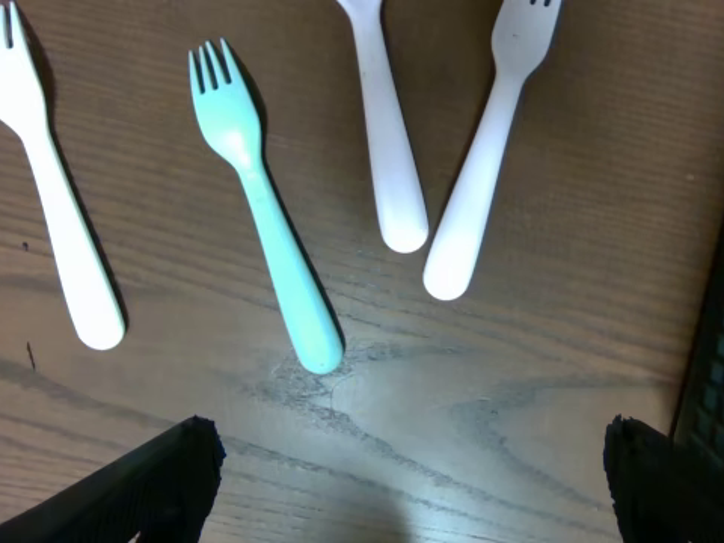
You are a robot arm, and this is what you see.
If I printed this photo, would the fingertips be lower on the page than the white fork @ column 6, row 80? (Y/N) Y
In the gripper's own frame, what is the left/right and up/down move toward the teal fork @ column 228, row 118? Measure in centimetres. 7.8 cm left; 3.9 cm up
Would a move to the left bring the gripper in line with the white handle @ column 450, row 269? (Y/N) N
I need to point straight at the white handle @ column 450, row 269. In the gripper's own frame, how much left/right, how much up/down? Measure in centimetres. 2.0 cm right; 2.7 cm down
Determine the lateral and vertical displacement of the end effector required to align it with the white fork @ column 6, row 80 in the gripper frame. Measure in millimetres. 175 mm left; 54 mm up
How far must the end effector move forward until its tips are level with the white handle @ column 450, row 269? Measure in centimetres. 13.5 cm
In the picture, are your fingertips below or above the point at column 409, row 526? above
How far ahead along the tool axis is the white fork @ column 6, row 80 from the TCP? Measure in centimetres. 15.6 cm
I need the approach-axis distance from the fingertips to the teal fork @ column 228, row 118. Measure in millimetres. 150 mm
